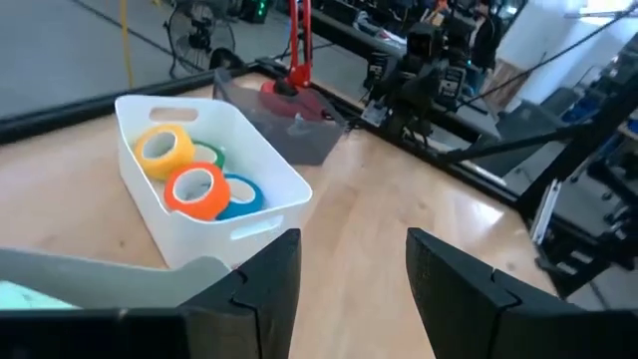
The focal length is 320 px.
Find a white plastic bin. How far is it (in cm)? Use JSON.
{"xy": [229, 239], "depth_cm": 28.3}
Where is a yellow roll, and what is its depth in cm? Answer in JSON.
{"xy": [164, 149], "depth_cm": 36.6}
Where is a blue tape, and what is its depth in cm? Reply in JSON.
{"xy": [237, 207], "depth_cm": 34.8}
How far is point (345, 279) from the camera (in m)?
0.368
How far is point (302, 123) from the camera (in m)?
0.468
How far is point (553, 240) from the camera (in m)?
0.758
